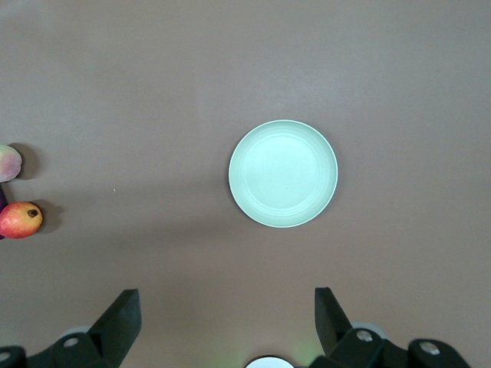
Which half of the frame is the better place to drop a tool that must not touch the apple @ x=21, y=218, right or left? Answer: right
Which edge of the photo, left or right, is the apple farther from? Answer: right
